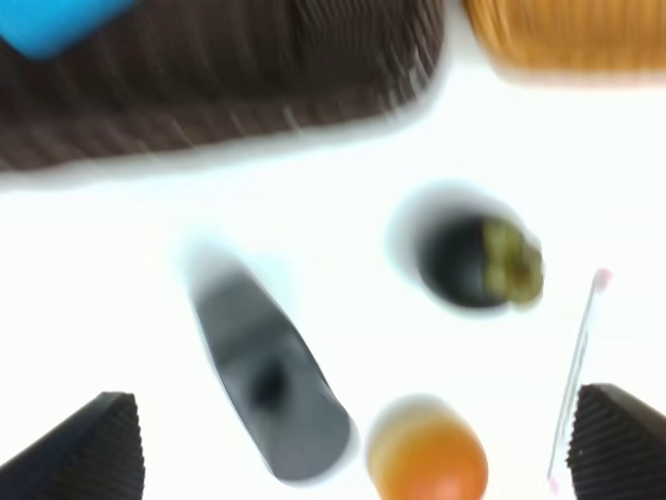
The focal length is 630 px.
Operator: Viewing this photo on a small screen that starts at the top and scrolls down, which of the blue block near [40, 28] or the mangosteen comes into view last?
Robot: The mangosteen
Operator: Which is nearer to bumping into the top border of the picture: the mangosteen or the blue block near [40, 28]?
Robot: The blue block
Operator: Would cropping away the right half of the photo leave the mangosteen in it?
Robot: No
Operator: After mirroring the image horizontally, which of the two has the larger x coordinate, the blue block near [40, 28] or the mangosteen?
Robot: The blue block
